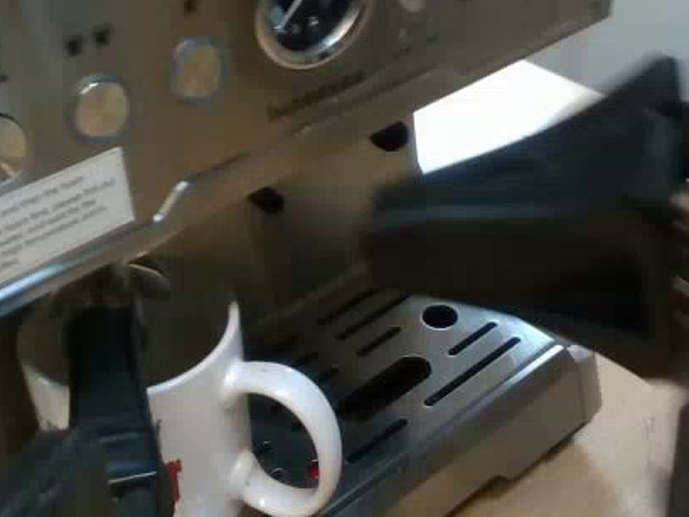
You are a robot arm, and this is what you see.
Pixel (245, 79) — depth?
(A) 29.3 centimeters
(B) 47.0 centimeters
A

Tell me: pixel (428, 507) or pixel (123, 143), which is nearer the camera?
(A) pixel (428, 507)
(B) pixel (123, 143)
B

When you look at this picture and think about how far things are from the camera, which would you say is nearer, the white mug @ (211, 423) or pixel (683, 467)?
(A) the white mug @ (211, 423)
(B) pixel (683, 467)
B

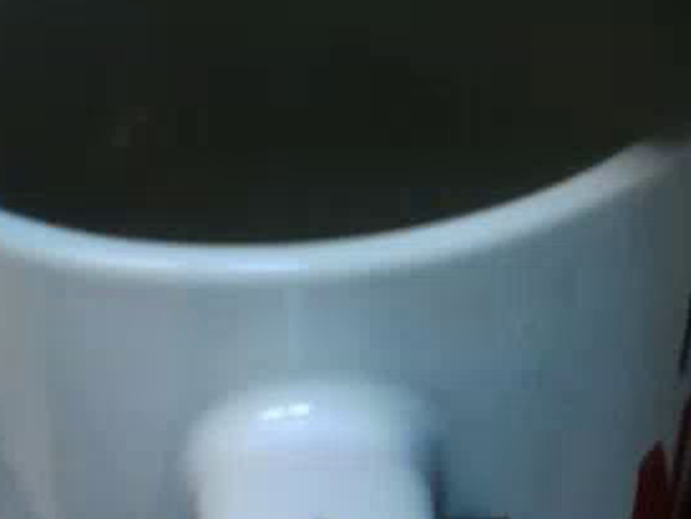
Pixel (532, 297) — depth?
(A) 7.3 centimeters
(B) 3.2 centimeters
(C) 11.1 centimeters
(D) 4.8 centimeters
C

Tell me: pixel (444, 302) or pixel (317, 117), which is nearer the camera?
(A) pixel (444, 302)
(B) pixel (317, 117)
A

